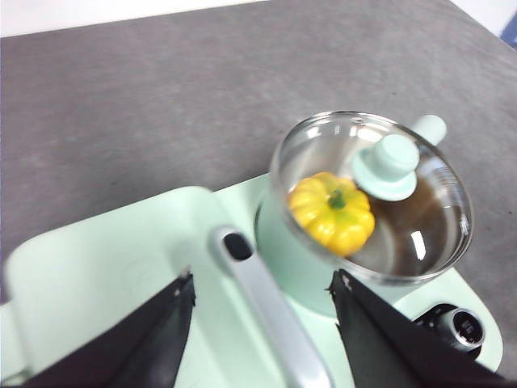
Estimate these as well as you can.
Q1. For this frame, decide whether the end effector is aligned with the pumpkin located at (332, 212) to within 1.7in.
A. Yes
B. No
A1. B

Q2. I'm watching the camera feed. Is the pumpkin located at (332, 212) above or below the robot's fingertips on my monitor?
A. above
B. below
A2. A

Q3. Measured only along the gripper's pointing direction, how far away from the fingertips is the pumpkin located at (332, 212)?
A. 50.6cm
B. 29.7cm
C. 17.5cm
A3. C

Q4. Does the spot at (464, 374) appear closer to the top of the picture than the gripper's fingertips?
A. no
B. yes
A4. A

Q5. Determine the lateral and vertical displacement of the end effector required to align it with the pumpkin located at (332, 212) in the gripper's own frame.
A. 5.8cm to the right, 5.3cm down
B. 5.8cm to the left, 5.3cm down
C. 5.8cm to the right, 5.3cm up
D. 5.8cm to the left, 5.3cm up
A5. A

